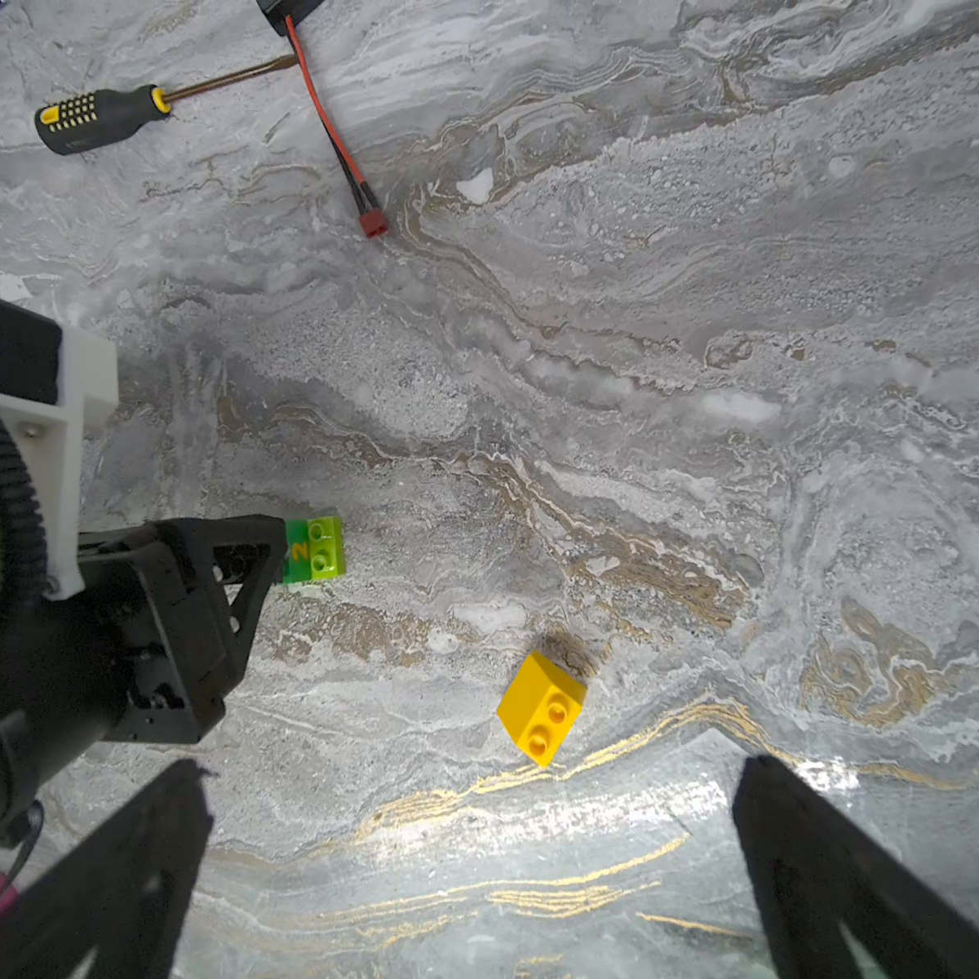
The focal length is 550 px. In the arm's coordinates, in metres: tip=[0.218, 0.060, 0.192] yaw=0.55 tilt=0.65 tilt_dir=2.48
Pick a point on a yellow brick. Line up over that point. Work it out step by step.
Yellow brick: at (542, 705)
Spot straight below the gripper: (580, 644)
Offset right in the picture ~ -0.014 m
Offset up in the picture ~ -0.022 m
Picture right, in the arm's axes = (cos(yaw), sin(yaw)) = (cos(0.55), sin(0.55)) = (0.853, 0.523)
Picture up, in the arm's axes = (-sin(yaw), cos(yaw)) = (-0.523, 0.853)
Move = offset right * picture right + offset up * picture up = -0.014 * (0.853, 0.523) + (-0.022) * (-0.523, 0.853) = (0.000, -0.026) m
New position = tip + move = (0.218, 0.060) + (0.000, -0.026) = (0.218, 0.034) m
Length of the move = sqrt(0.000**2 + (-0.026)**2) = 0.026 m
Lined up to begin with (within 0.02 m)? 0.026 >= 0.02, so no
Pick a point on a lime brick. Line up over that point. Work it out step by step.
Lime brick: at (325, 546)
Spot straight below the gripper: (580, 644)
Offset right in the picture ~ -0.137 m
Offset up in the picture ~ 0.045 m
Picture right, in the arm's axes = (cos(yaw), sin(yaw)) = (cos(0.55), sin(0.55)) = (0.853, 0.523)
Picture up, in the arm's axes = (-sin(yaw), cos(yaw)) = (-0.523, 0.853)
Move = offset right * picture right + offset up * picture up = -0.137 * (0.853, 0.523) + 0.045 * (-0.523, 0.853) = (-0.140, -0.033) m
New position = tip + move = (0.218, 0.060) + (-0.140, -0.033) = (0.078, 0.027) m
Length of the move = sqrt((-0.140)**2 + (-0.033)**2) = 0.144 m
Lined up to begin with (within 0.02 m)? 0.144 >= 0.02, so no
